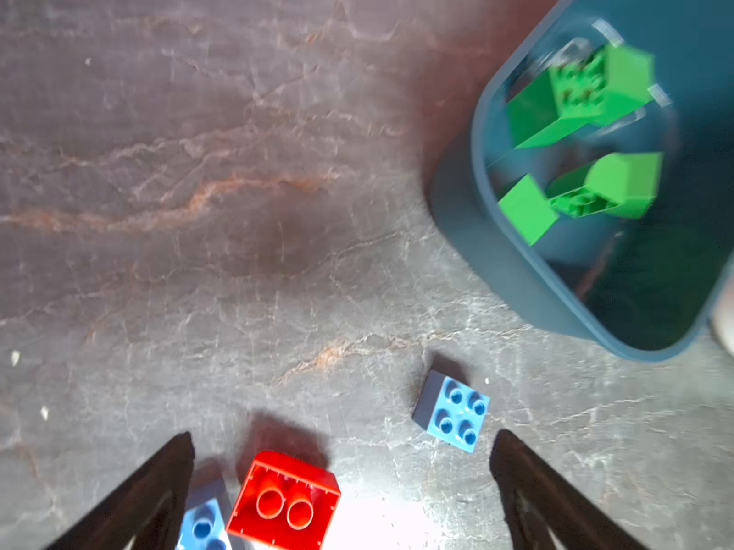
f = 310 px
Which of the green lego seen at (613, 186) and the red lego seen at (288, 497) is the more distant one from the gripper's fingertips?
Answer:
green lego
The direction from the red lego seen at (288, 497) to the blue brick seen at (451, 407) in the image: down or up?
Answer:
up
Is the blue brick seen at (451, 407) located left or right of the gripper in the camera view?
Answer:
right
